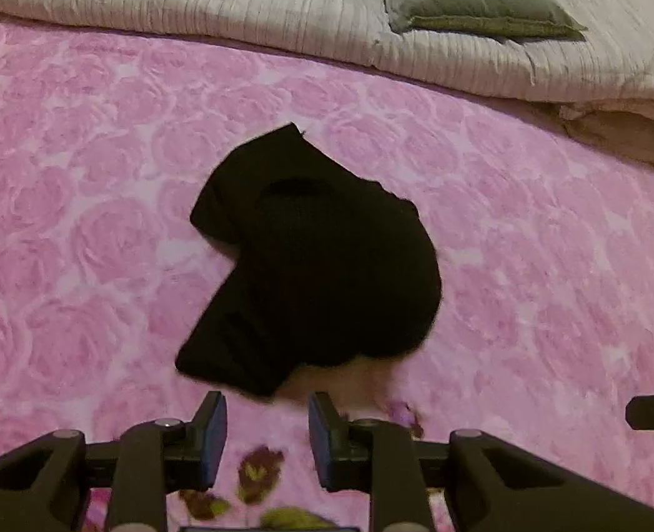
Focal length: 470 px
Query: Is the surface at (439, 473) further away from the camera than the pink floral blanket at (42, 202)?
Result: nope
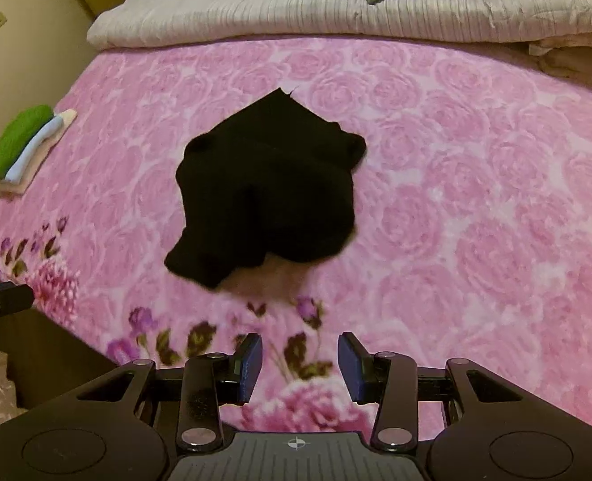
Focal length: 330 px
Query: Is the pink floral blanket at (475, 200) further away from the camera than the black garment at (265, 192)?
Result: yep
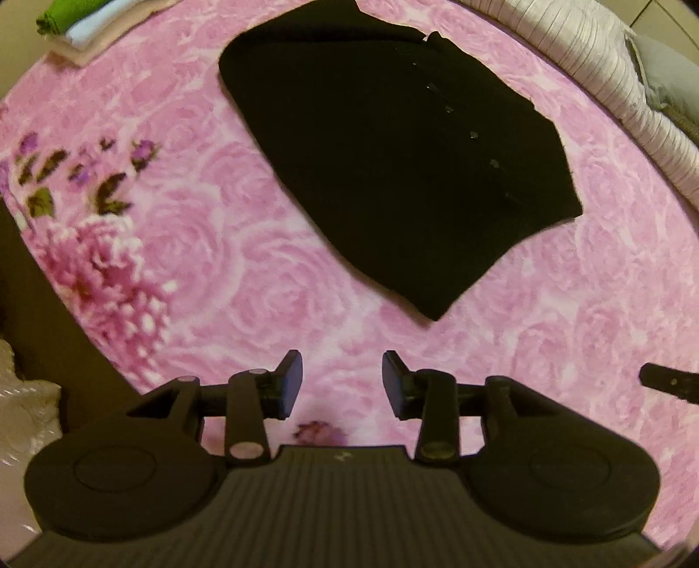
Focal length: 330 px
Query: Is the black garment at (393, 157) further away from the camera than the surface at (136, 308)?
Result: yep
